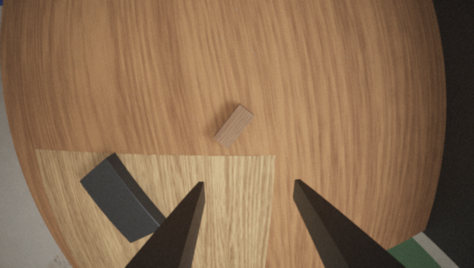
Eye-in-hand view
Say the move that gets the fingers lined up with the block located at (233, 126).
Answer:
Left 0.4 inches and up 0.8 inches.
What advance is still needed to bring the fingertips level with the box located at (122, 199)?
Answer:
About 4.4 inches.
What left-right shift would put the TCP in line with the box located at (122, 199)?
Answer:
Left 6.9 inches.
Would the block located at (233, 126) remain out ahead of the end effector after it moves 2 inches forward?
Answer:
Yes.
